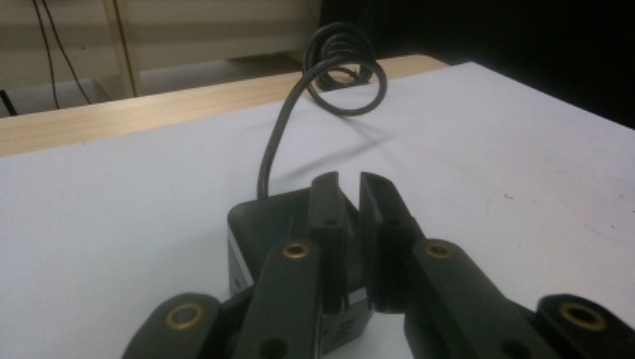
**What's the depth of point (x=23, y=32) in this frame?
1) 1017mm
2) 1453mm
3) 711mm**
1)

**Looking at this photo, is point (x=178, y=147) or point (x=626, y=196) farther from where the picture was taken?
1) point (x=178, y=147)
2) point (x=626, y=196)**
2)

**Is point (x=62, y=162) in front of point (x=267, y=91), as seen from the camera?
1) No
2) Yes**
2)

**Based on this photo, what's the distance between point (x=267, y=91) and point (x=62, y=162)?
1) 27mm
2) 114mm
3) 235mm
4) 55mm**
3)

